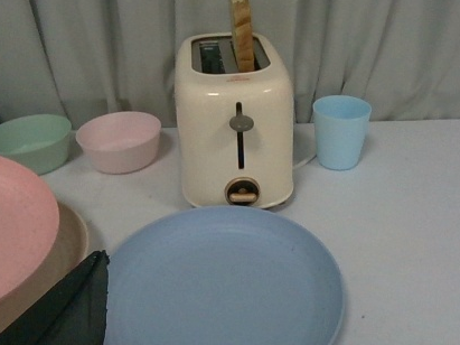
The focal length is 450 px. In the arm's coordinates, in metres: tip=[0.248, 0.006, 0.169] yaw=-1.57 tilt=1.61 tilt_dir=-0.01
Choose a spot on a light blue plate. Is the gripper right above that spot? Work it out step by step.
Light blue plate: pixel (221, 298)
Spot straight below the gripper: below the image
Gap right in the image ≈ -0.029 m
Gap up in the image ≈ 0.232 m
Image right, in the arm's axes = (cos(yaw), sin(yaw)) = (cos(-1.57), sin(-1.57)) = (0.001, -1.000)
Image up, in the arm's axes = (-sin(yaw), cos(yaw)) = (1.000, 0.001)
Move = gap right × image right + gap up × image up = -0.029 × (0.001, -1.000) + 0.232 × (1.000, 0.001) = (0.232, 0.029) m
New position = tip + move = (0.248, 0.006) + (0.232, 0.029) = (0.480, 0.035) m
Distance to move = √(0.232² + 0.029²) = 0.234 m
Lined up (within 0.02 m)? 0.234 ≥ 0.02, so no
